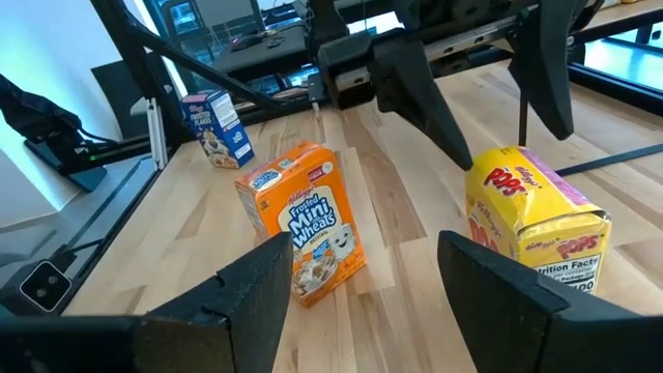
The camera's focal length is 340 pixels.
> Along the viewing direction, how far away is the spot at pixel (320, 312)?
29.1 centimeters
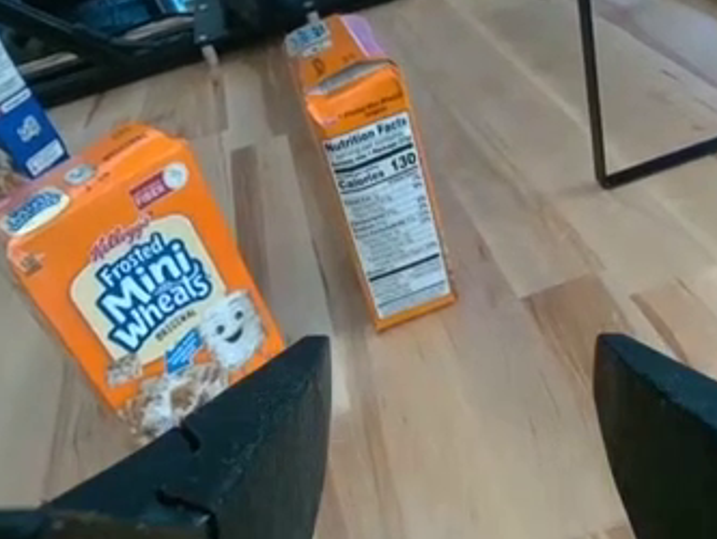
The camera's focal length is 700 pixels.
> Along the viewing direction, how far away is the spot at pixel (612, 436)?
9.5 centimeters
